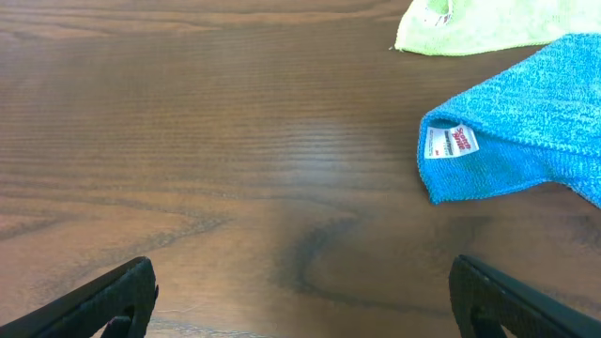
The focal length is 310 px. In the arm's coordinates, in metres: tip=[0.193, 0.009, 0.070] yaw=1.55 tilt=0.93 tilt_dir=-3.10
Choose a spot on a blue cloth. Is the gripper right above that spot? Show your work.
Blue cloth: at (531, 112)
Going straight down, the gripper lands at: (309, 303)
Gap right in the image ≈ 0.136 m
Gap up in the image ≈ 0.104 m
Image right, in the arm's axes = (cos(yaw), sin(yaw)) = (cos(1.55), sin(1.55)) = (0.021, 1.000)
Image up, in the arm's axes = (-sin(yaw), cos(yaw)) = (-1.000, 0.021)
Move = gap right × image right + gap up × image up = 0.136 × (0.021, 1.000) + 0.104 × (-1.000, 0.021) = (-0.101, 0.138) m
Target = tip + move = (0.193, 0.009) + (-0.101, 0.138) = (0.092, 0.147) m
Distance to move = √((-0.101)² + 0.138²) = 0.171 m
Lined up (within 0.02 m)? 0.171 ≥ 0.02, so no
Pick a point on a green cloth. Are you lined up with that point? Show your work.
Green cloth: at (447, 27)
Going straight down, the gripper lands at: (309, 303)
Gap right in the image ≈ 0.110 m
Gap up in the image ≈ 0.195 m
Image right, in the arm's axes = (cos(yaw), sin(yaw)) = (cos(1.55), sin(1.55)) = (0.021, 1.000)
Image up, in the arm's axes = (-sin(yaw), cos(yaw)) = (-1.000, 0.021)
Move = gap right × image right + gap up × image up = 0.110 × (0.021, 1.000) + 0.195 × (-1.000, 0.021) = (-0.193, 0.114) m
Target = tip + move = (0.193, 0.009) + (-0.193, 0.114) = (0.000, 0.123) m
Distance to move = √((-0.193)² + 0.114²) = 0.224 m
Lined up (within 0.02 m)? 0.224 ≥ 0.02, so no
